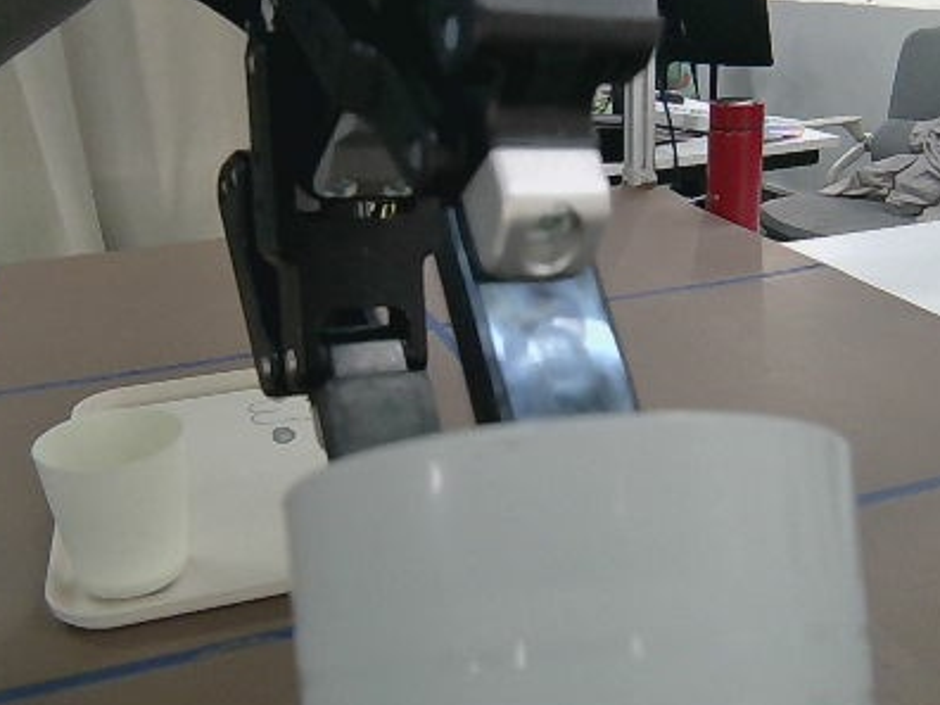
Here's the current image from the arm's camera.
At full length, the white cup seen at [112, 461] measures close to 10 cm.
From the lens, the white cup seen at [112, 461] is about 59 cm away.
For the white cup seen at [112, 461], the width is 6 cm.
